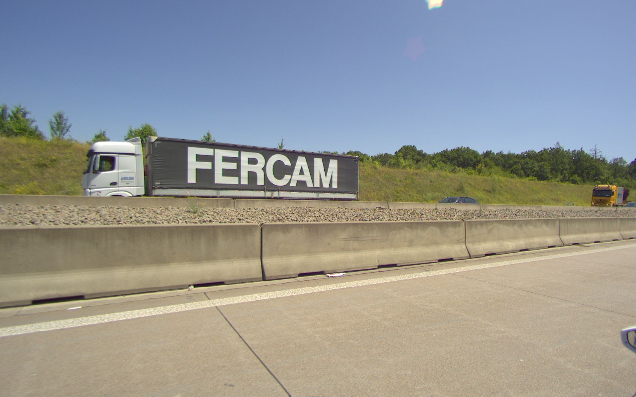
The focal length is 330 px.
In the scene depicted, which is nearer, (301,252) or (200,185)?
(301,252)

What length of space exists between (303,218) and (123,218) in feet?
12.9

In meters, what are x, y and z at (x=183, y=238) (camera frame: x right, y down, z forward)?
(-2.32, 0.62, 5.53)

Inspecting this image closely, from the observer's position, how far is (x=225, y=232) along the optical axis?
5856 mm

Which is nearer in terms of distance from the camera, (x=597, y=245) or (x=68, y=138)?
(x=597, y=245)

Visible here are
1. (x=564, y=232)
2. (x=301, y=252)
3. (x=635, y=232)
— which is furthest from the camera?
(x=635, y=232)

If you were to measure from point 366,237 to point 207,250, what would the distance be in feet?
11.5

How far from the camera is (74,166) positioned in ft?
86.5

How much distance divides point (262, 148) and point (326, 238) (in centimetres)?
1413

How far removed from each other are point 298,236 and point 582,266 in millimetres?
6936

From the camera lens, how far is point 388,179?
1794 inches

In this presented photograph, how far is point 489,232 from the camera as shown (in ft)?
32.9

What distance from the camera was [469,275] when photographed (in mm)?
6646

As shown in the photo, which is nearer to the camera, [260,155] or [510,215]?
[510,215]

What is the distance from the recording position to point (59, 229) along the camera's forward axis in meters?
4.72

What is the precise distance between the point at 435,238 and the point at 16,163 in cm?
3067

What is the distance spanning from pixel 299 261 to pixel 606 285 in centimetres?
587

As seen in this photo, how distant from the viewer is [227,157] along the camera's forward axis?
18.9 metres

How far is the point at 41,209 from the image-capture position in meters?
6.47

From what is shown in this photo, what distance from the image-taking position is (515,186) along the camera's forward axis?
64.3m

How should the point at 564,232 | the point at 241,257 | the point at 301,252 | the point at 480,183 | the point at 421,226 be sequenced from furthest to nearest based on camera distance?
the point at 480,183 → the point at 564,232 → the point at 421,226 → the point at 301,252 → the point at 241,257

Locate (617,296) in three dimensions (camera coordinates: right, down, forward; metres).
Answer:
(4.89, 1.52, 5.37)

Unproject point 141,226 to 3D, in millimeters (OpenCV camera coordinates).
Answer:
(-2888, 396, 5258)
